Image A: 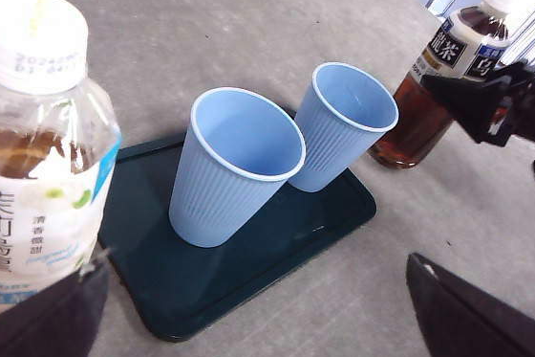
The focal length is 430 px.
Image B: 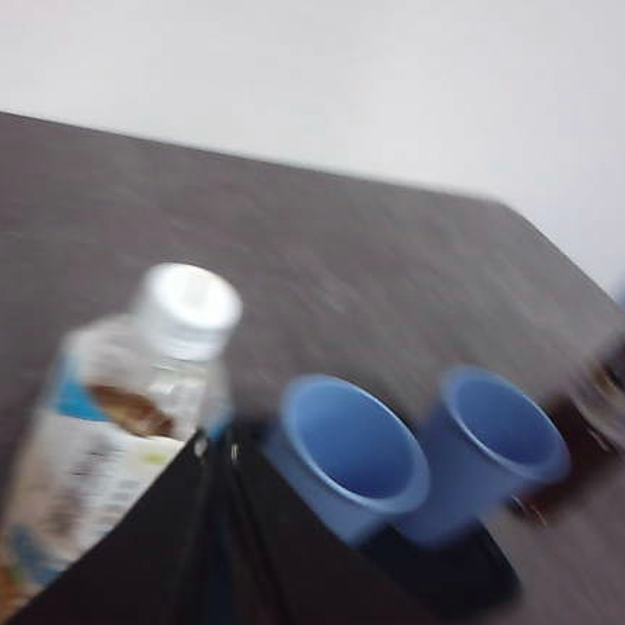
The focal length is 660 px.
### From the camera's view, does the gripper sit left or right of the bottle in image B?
left

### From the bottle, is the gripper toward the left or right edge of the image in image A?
left

